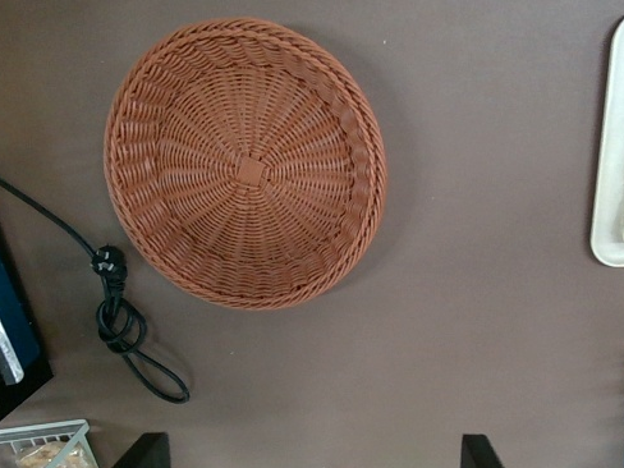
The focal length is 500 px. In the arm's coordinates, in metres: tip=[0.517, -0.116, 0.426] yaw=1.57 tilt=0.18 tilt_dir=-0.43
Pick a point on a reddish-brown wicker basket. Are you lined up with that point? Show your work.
Reddish-brown wicker basket: pixel (246, 170)
Spot straight below the gripper: (368, 219)
Offset right in the picture ≈ -0.135 m
Offset up in the picture ≈ 0.046 m
Picture right, in the arm's axes = (cos(yaw), sin(yaw)) = (cos(1.57), sin(1.57)) = (0.001, 1.000)
Picture up, in the arm's axes = (-sin(yaw), cos(yaw)) = (-1.000, 0.001)
Move = offset right * picture right + offset up * picture up = -0.135 * (0.001, 1.000) + 0.046 * (-1.000, 0.001) = (-0.046, -0.135) m
Target = tip + move = (0.517, -0.116) + (-0.046, -0.135) = (0.471, -0.251) m
Length of the move = sqrt((-0.046)^2 + (-0.135)^2) = 0.143 m
Lined up (within 0.02 m)? 0.143 >= 0.02, so no
